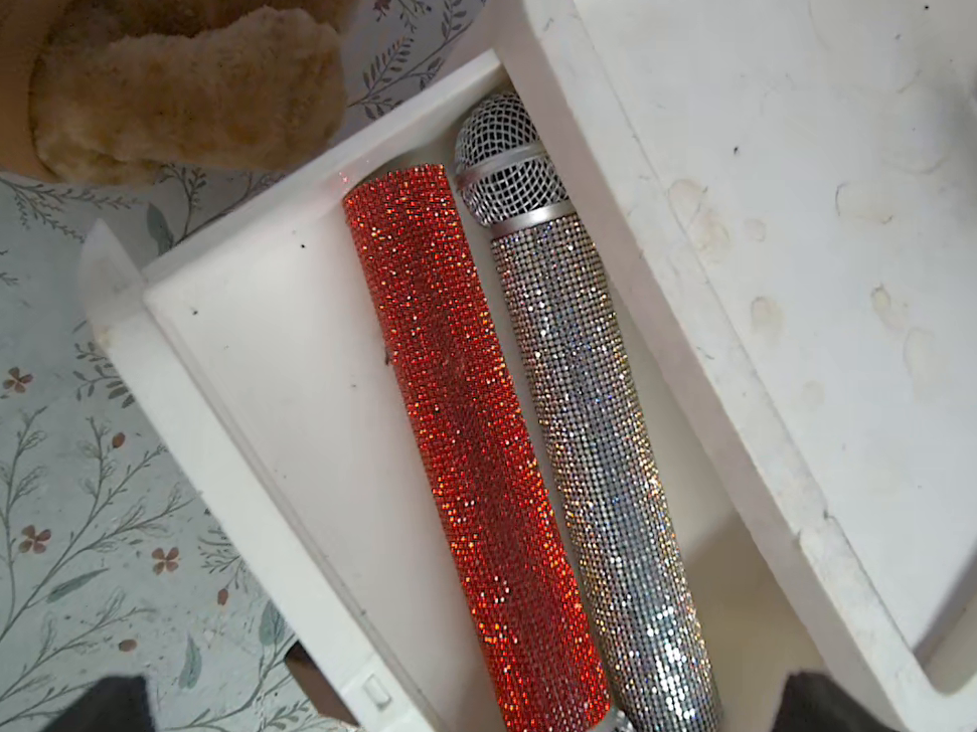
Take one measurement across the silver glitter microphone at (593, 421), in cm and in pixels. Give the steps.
True size ≈ 3.5 cm
Edge pixels: (546, 436), (640, 408)
Size in pixels = sqrt((640 - 546)^2 + (436 - 408)^2) = 98 px
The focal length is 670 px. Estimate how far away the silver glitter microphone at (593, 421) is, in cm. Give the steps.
Distance from the camera = focal length * true size / size in pixels = 670 * 3.5 / 98 = 23.9 cm
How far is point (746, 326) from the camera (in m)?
0.22
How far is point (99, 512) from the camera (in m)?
0.35
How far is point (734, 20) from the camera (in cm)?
22.7
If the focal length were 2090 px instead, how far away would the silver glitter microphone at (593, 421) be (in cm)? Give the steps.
Distance from the camera = focal length * true size / size in pixels = 2090 * 3.5 / 98 = 74.6 cm
